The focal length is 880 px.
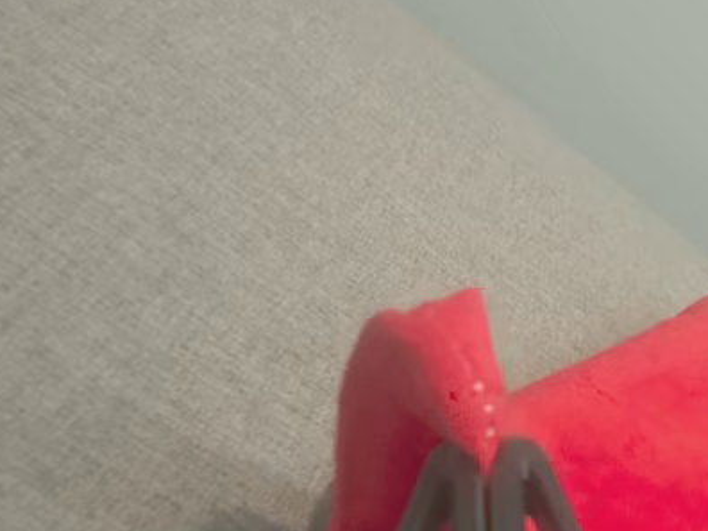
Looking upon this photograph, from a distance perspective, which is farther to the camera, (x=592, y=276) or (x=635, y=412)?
(x=592, y=276)

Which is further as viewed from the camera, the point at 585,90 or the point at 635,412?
the point at 585,90

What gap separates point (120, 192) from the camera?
0.19 metres

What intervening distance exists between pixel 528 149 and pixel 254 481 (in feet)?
0.66

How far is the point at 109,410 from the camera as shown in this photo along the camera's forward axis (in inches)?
5.87

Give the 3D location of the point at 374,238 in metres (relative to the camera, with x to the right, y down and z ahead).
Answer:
(0.005, -0.006, 0.219)

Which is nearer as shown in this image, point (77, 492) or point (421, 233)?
point (77, 492)

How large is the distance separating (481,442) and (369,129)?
6.88 inches

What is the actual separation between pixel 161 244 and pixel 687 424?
0.12m

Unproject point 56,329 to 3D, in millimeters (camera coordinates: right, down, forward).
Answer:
(-49, 11, 155)

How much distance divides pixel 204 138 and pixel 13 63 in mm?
41

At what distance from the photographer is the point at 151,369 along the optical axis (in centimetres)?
15.8

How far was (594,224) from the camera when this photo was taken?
303 millimetres

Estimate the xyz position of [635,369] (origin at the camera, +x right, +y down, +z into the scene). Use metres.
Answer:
(0.064, 0.024, 0.193)

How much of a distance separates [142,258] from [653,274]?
0.627 ft

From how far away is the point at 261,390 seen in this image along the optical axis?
166 millimetres

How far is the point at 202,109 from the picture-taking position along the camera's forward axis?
221 mm

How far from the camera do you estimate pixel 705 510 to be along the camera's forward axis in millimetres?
177

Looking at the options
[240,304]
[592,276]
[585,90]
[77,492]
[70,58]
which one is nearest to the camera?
[77,492]

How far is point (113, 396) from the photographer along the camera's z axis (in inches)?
5.96

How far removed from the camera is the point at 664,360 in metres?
0.20

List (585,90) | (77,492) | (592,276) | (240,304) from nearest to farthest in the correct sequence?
(77,492), (240,304), (592,276), (585,90)
